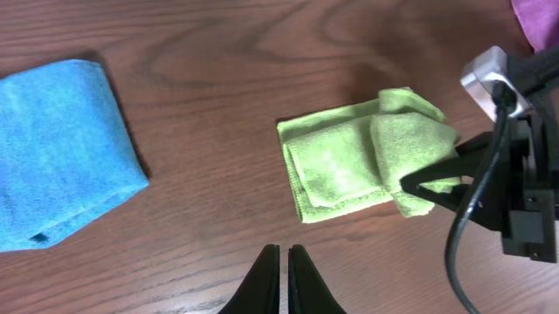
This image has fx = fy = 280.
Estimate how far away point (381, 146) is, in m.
0.259
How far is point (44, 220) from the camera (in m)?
0.228
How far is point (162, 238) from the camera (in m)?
0.281
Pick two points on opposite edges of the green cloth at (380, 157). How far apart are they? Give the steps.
Physical span: about 16.1 cm
Edge pixels: (290, 179), (457, 139)
Span in pixels = sqrt((457 - 290)^2 + (179 - 139)^2) = 172 px
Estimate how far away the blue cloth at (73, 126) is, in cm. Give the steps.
Physical span: about 15.6 cm
Edge pixels: (73, 59), (73, 232)
Span in pixels = 232 - 59 = 173 px
Distance from the camera = focal length * physical span / span in pixels = 280 * 15.6 / 173 = 25.2 cm
